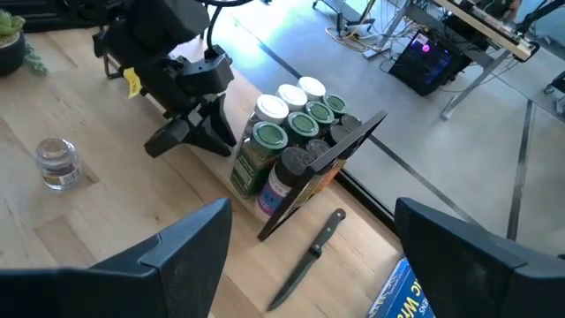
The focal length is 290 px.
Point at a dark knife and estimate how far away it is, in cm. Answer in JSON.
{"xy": [312, 254], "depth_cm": 43.0}
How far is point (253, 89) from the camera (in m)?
0.565
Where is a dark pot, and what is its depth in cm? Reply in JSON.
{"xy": [12, 53], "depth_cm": 41.1}
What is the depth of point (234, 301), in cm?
35.5
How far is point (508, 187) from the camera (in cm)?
239.5
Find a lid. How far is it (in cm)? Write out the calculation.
Location: (295, 160)
Edge pixels: (279, 179), (303, 149)
Span in pixels = sqrt((303 - 279)**2 + (179 - 149)**2) = 38 px
True span ~ 4.6 cm
Distance = focal length * true span / span in pixels = 290 * 4.6 / 38 = 35.1 cm
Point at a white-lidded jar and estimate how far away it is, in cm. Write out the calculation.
Location: (291, 94)
Edge pixels: (282, 84), (303, 109)
Span in pixels = sqrt((303 - 282)**2 + (109 - 84)**2) = 33 px
True span ~ 4.9 cm
Distance = focal length * true span / span in pixels = 290 * 4.9 / 33 = 43.1 cm
